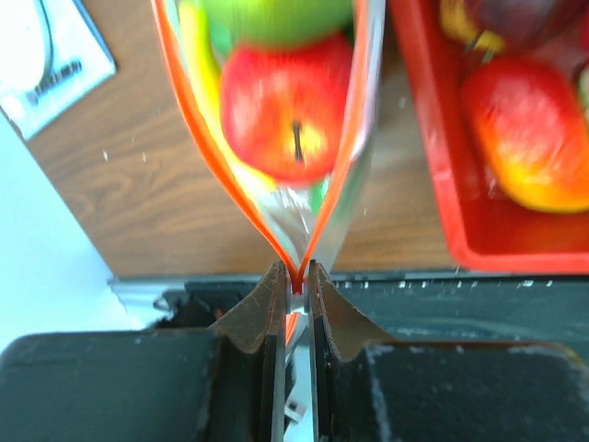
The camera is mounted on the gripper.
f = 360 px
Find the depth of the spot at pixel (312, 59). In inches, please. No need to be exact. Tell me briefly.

Looking through the camera, the spot at pixel (312, 59) is about 6 inches away.

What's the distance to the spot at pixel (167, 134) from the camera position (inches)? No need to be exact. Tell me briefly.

The distance from the camera to the spot at pixel (167, 134) is 17 inches.

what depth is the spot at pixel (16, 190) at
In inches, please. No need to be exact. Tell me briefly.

The z-distance from the camera to the spot at pixel (16, 190) is 25 inches.

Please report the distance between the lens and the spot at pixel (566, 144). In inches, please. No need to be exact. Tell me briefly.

In this image, the depth of the spot at pixel (566, 144) is roughly 8 inches.

